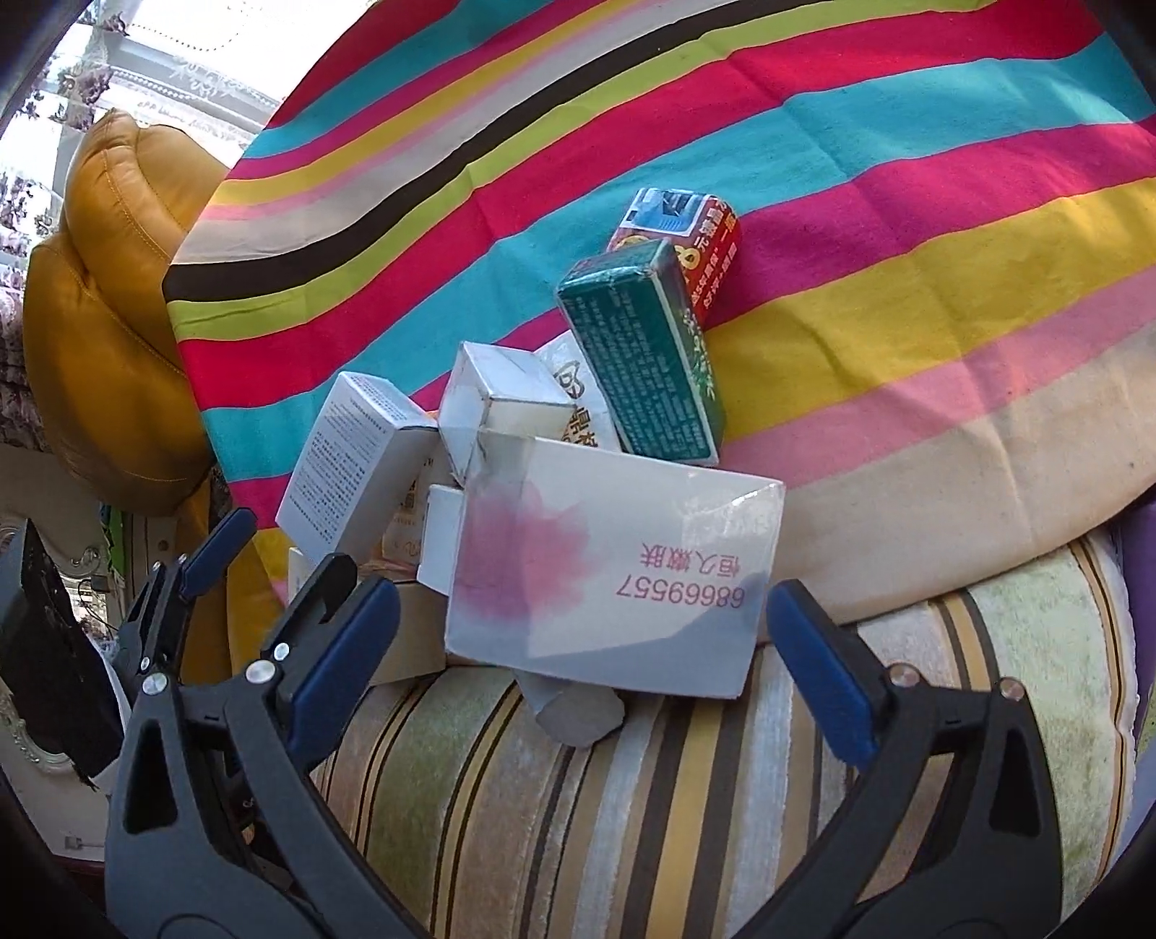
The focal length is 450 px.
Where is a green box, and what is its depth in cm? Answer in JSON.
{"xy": [623, 301], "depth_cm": 10.9}
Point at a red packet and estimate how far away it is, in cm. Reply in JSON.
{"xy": [700, 223], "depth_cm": 13.8}
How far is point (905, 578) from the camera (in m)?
0.112
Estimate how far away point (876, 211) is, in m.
0.130
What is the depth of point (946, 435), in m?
0.111
